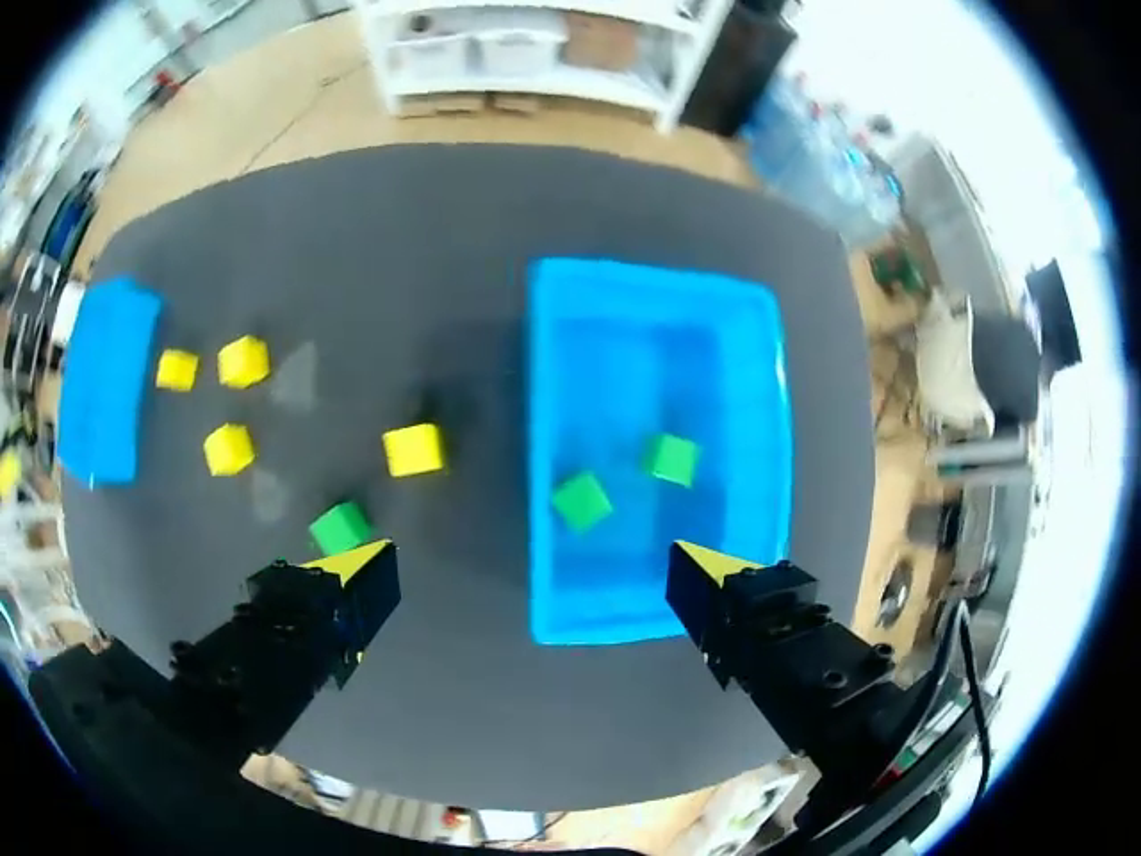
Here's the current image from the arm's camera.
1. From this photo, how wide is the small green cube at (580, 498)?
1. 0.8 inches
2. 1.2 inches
2. 1.2 inches
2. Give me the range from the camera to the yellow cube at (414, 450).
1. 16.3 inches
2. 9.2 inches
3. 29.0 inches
2. 9.2 inches
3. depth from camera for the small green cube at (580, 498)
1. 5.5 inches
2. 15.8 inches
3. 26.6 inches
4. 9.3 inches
4. 9.3 inches
